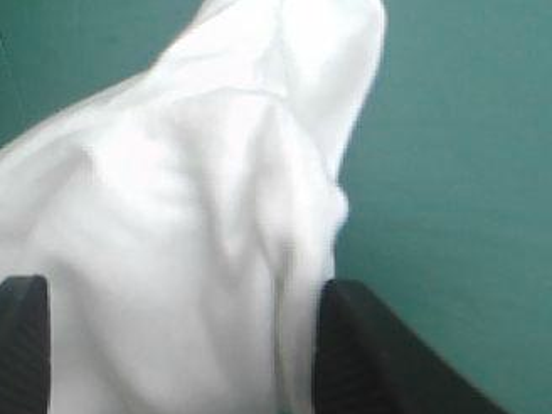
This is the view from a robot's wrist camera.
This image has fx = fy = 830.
The z-distance from the camera to the spot at <184, 199> is fourteen centimetres.
The z-distance from the camera to the spot at <106, 160> is fourteen centimetres.
The z-distance from the camera to the spot at <446, 196> is twenty centimetres.
The z-distance from the camera to the spot at <510, 59> is twenty centimetres.
The z-distance from the camera to the spot at <492, 228> is twenty centimetres.
The z-distance from the camera to the spot at <520, 344> is twenty-one centimetres.
